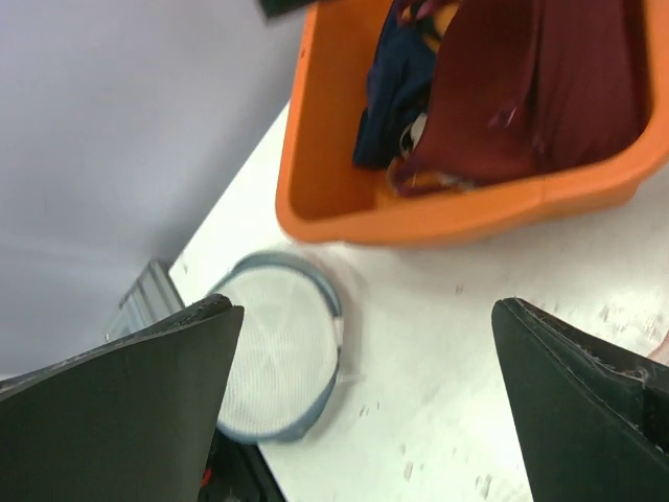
Between the spot at pixel <422, 269> and the spot at pixel <253, 188>, the lens is nearest to the spot at pixel <422, 269>.
Between the spot at pixel <192, 475> and the spot at pixel <502, 90>, the lens is nearest to the spot at pixel <192, 475>.
Between the spot at pixel <17, 250> and the spot at pixel <107, 436>, the lens is nearest to the spot at pixel <107, 436>.
Looking through the camera, the spot at pixel <406, 23> is about 397 mm away.
The spot at pixel <17, 250> and the spot at pixel <107, 436> are 597 mm apart.
